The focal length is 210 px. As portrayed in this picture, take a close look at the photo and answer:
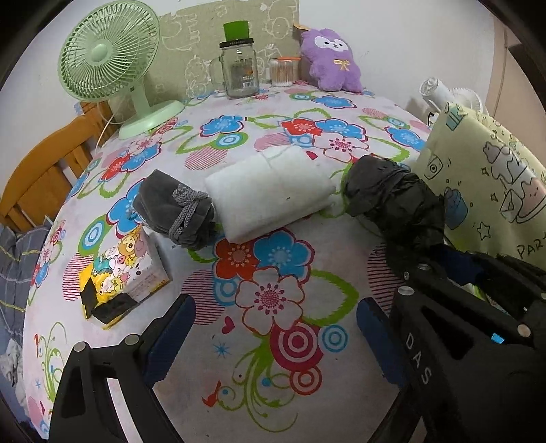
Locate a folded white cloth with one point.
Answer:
(270,191)

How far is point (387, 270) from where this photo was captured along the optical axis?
0.424ft

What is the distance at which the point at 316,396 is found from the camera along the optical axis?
87 mm

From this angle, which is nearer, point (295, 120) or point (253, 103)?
point (295, 120)

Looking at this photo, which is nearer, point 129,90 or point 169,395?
point 169,395

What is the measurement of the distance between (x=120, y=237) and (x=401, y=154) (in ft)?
1.08

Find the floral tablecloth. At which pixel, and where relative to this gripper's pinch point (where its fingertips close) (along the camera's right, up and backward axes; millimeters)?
[273,358], offset (-1, -32, 28)

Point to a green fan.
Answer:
(109, 55)

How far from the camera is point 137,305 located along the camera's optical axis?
123 millimetres

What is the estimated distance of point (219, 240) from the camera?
0.502ft

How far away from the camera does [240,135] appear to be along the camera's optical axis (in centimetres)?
25.4

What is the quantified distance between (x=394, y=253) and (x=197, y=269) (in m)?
0.13

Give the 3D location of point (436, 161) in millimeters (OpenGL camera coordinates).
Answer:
(125, 59, -119)

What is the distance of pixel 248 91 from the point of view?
1.200ft

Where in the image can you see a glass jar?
[239,68]

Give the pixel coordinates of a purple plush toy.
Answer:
(333, 60)

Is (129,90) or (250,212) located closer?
(250,212)

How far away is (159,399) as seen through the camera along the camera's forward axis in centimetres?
8.5

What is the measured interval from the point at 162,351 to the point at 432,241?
14.9cm

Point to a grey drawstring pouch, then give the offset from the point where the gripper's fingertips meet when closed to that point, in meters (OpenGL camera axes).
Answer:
(177, 211), offset (-0.061, 0.051, 0.009)

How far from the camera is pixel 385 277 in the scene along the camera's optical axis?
0.413ft

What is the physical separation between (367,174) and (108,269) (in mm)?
200

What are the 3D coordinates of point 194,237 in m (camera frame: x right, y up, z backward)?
(-0.053, 0.001, -0.132)
